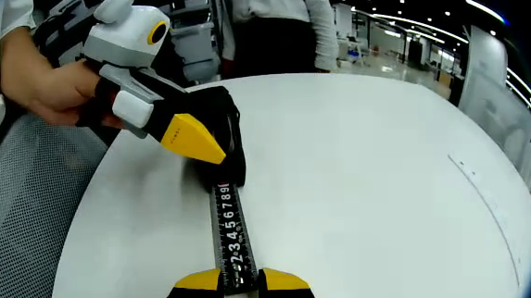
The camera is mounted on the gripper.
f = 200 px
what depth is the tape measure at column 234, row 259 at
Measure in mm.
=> About 117 millimeters
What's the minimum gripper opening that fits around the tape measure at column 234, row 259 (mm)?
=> About 25 millimeters
